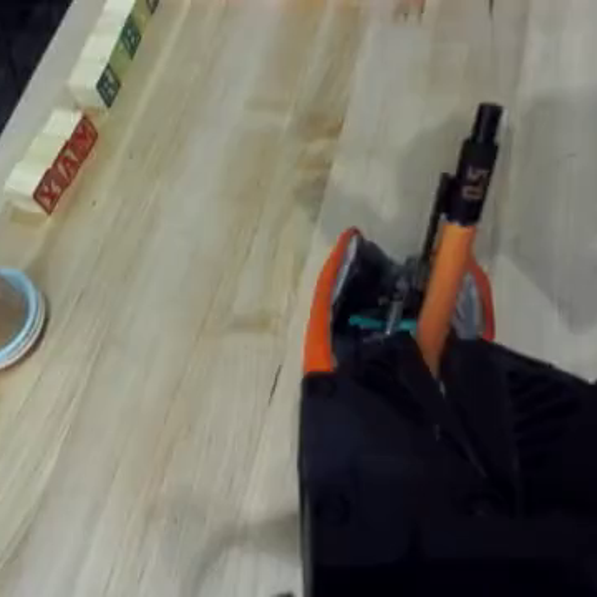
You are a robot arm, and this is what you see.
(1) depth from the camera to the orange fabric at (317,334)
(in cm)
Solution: 33.3 centimetres
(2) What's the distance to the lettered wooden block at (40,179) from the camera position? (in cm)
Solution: 49.3 centimetres
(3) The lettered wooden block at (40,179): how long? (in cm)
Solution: 9.6 centimetres
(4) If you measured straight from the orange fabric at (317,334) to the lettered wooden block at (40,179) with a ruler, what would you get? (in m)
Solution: 0.295 metres
